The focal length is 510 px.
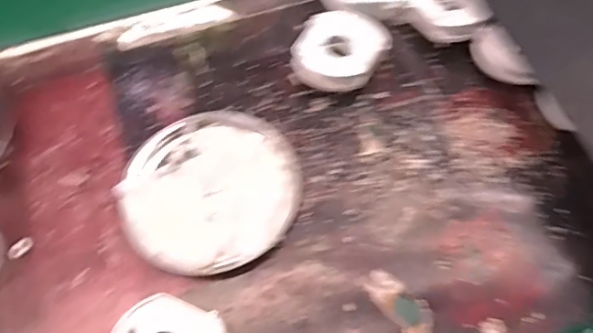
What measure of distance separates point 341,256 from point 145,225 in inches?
5.62

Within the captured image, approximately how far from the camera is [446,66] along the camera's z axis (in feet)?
1.446

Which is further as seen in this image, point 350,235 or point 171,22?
point 171,22

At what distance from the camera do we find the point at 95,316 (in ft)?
1.154

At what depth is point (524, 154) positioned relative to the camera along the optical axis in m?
0.395

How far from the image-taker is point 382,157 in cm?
39.9

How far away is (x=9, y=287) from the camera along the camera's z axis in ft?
1.205

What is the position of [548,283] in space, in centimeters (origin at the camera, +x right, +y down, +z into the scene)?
(17.7, 8.2, 35.7)

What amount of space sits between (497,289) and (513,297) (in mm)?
12

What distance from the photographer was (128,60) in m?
0.456

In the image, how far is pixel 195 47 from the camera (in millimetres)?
460

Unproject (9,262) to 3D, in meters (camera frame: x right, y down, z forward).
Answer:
(-0.209, 0.070, 0.370)

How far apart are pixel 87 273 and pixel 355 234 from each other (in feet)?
0.642

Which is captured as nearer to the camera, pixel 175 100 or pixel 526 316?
pixel 526 316

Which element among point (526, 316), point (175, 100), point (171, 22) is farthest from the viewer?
point (171, 22)

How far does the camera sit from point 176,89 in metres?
0.438

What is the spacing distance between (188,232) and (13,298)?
13.3cm

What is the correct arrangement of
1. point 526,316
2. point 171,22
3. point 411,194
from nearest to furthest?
point 526,316 < point 411,194 < point 171,22

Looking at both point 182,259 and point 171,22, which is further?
point 171,22

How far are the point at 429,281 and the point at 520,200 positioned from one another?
0.311ft

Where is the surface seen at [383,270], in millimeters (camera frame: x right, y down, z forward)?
(62, 73, 359)

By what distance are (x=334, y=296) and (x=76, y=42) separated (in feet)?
1.061

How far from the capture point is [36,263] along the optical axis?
37.3 centimetres
